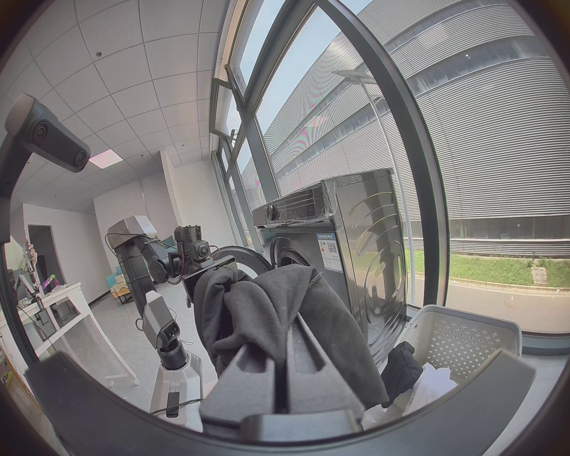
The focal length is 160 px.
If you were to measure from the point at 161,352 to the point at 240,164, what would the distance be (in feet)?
10.483

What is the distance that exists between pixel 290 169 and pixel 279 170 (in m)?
0.223

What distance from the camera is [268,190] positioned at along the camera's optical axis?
182.7cm

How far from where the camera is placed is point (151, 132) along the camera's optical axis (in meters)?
2.205

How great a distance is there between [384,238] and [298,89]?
4.136 ft

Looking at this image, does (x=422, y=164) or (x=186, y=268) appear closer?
(x=186, y=268)

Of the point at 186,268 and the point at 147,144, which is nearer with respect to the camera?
the point at 186,268

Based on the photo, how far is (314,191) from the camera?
1.313ft

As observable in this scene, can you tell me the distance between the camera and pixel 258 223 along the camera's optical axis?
31.26 inches

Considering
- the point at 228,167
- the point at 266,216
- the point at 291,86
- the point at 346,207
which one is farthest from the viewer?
the point at 228,167

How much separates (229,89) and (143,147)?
230.4 cm

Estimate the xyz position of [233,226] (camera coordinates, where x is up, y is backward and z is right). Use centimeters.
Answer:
(3.3, -456.1, -151.3)

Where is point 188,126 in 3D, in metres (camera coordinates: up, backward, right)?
(2.056, -2.577, -1.937)

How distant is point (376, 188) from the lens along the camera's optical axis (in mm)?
478

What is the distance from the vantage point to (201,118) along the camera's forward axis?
2.495 metres

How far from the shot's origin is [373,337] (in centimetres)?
47.9

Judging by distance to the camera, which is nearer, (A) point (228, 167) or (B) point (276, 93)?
(B) point (276, 93)

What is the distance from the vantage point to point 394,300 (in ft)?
1.804

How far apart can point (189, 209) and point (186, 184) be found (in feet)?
2.369

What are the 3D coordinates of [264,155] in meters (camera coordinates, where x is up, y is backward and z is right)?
(0.844, -1.752, -0.230)

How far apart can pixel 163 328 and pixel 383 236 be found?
28.51 inches

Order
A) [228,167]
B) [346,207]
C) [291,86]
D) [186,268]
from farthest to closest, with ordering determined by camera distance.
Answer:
[228,167]
[291,86]
[346,207]
[186,268]

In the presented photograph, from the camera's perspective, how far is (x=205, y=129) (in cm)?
291.5
